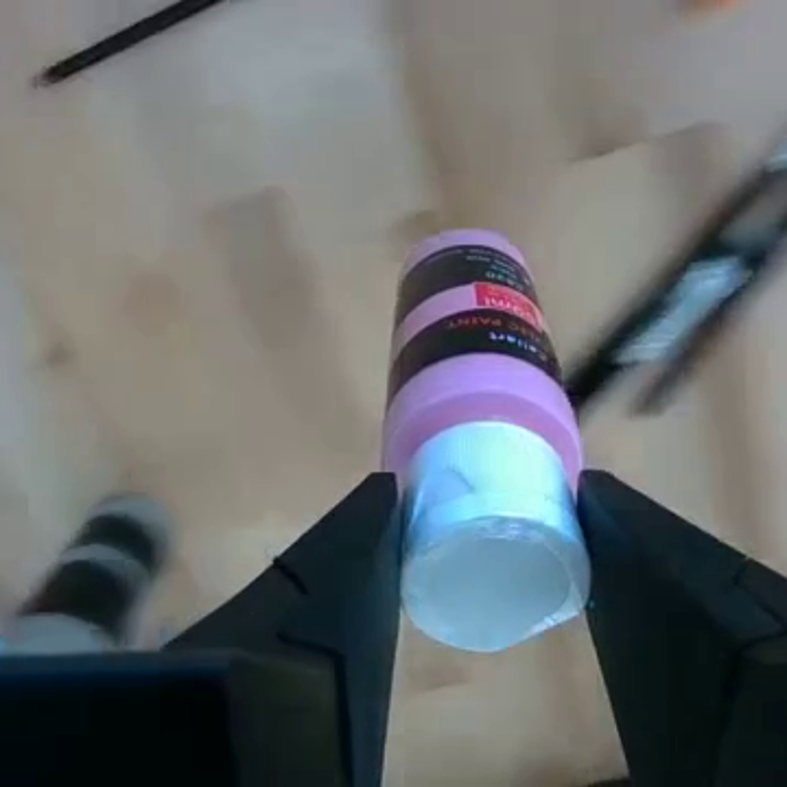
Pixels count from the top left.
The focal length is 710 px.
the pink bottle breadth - 3.0 cm
